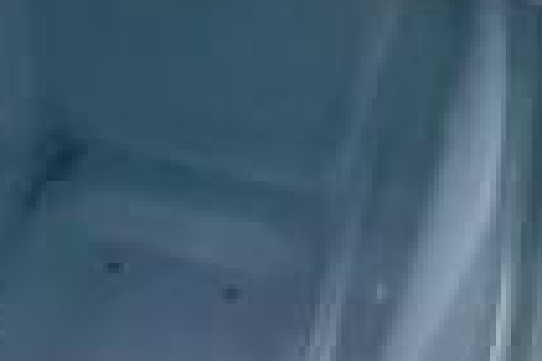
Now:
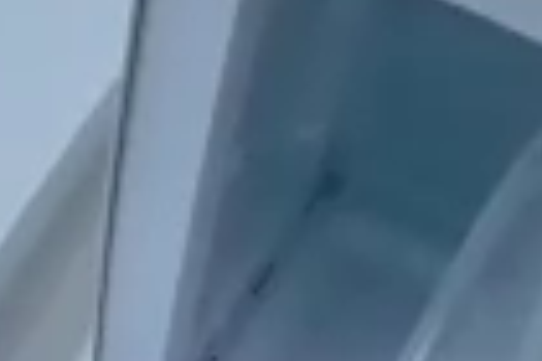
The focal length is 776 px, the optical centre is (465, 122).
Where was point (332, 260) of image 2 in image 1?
[76, 257]
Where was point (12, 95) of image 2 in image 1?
out of view
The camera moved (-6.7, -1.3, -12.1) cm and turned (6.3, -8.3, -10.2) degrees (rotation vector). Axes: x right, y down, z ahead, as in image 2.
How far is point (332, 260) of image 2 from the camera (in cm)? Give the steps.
Match in image 1: (76, 257)
Lens distortion: too large to triangulate
Depth by eye ≈ 50.6 cm
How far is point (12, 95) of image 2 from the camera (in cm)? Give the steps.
Match in image 1: out of view, so can't triangulate
Depth by eye ≈ 119.7 cm
